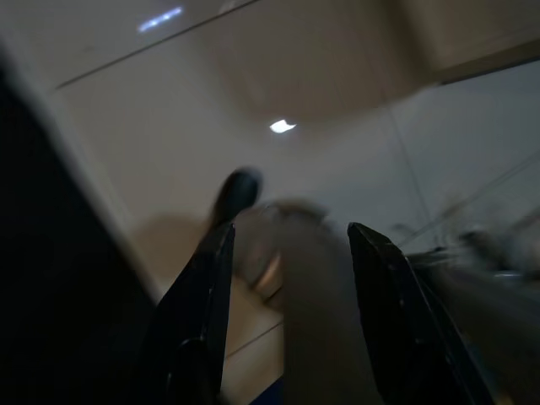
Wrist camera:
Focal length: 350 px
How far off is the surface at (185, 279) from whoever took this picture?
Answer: Around 3.1 in.
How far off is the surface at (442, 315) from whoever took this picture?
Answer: Around 2.9 in.
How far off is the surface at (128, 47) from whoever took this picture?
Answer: Around 23.2 in.
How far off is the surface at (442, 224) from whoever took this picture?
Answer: Around 32.7 in.
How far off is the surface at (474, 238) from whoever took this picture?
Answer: Around 33.0 in.
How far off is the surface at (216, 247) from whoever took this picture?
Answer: Around 3.5 in.
